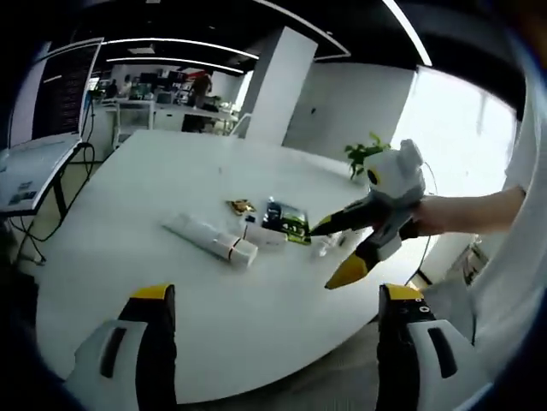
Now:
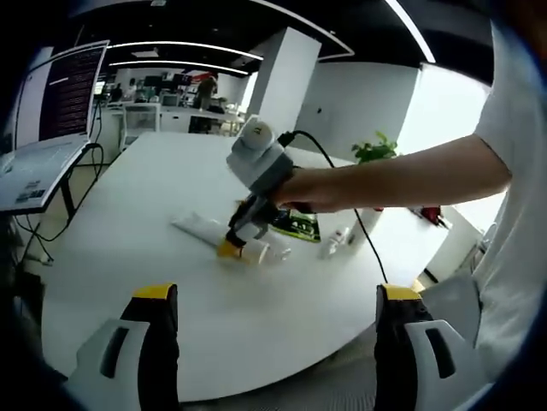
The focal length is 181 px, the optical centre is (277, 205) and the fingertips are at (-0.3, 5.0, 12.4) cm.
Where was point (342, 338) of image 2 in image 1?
[336, 339]
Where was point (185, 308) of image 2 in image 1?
[182, 309]
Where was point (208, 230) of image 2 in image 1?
[198, 233]
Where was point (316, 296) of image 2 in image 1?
[307, 298]
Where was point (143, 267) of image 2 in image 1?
[136, 268]
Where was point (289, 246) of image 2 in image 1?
[279, 248]
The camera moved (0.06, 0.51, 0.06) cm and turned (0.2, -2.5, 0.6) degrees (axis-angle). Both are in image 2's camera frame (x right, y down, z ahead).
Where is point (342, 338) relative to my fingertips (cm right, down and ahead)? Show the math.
Match in image 1: (336, 339)
Lens distortion: too large to triangulate
Depth ≈ 20.1 cm
Right of the camera ≈ 9.6 cm
Down from the camera ≈ 19.7 cm
Offset = (right, down, depth) − fingertips = (9.6, 19.7, 20.1) − (-0.3, 5.0, 12.4) = (9.9, 14.7, 7.7) cm
Would closing now pinch that exact spot? no
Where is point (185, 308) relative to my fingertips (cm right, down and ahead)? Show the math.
Match in image 1: (182, 309)
Lens distortion: too large to triangulate
Depth ≈ 18.7 cm
Right of the camera ≈ -12.1 cm
Down from the camera ≈ 13.6 cm
Offset = (right, down, depth) − fingertips = (-12.1, 13.6, 18.7) − (-0.3, 5.0, 12.4) = (-11.8, 8.6, 6.3) cm
Would closing now pinch that exact spot? no
